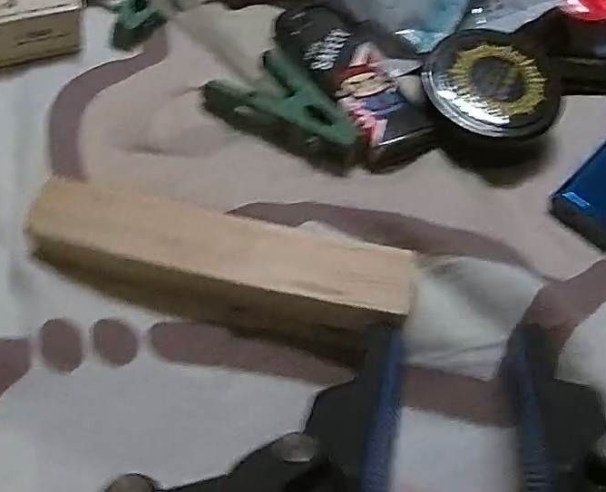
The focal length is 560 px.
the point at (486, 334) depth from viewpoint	12.2 cm
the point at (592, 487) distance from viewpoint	6.8 cm
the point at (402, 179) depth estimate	16.0 cm
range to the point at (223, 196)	15.1 cm
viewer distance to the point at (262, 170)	15.8 cm
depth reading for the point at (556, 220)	15.3 cm
